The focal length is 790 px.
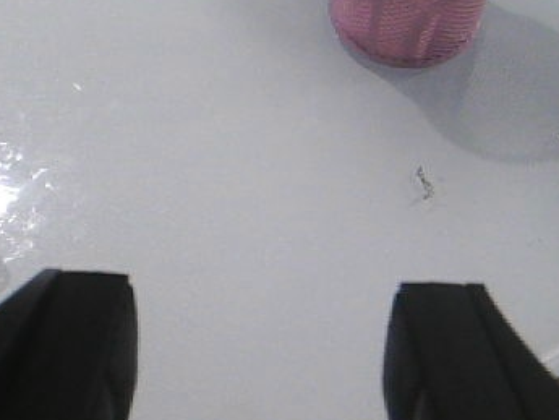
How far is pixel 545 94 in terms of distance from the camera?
0.407m

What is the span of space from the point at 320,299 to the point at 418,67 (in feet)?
0.444

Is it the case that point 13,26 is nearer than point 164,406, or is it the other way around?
point 164,406

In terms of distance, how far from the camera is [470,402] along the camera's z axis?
0.294ft

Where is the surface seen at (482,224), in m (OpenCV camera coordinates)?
(0.095, 0.007, 0.376)

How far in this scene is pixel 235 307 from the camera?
358 mm

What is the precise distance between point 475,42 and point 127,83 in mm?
185

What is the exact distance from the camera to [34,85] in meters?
0.404

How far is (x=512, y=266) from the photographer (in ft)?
1.209

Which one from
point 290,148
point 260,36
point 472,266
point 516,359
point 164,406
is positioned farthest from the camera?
point 260,36

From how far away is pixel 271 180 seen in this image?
0.384 m

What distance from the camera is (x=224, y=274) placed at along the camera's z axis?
364 millimetres

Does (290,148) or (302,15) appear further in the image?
(302,15)

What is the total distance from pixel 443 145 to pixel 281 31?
0.106 metres

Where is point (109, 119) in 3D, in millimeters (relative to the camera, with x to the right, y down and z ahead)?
(-86, -46, 397)

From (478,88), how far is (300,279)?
0.139m

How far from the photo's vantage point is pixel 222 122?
1.303 feet

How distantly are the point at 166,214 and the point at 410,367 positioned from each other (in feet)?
0.933

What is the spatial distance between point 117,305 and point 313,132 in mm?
296

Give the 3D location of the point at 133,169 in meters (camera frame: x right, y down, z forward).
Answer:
(-0.071, -0.020, 0.385)

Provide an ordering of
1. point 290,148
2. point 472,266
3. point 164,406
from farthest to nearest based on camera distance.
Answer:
point 290,148 → point 472,266 → point 164,406

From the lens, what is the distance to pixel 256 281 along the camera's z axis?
14.30 inches
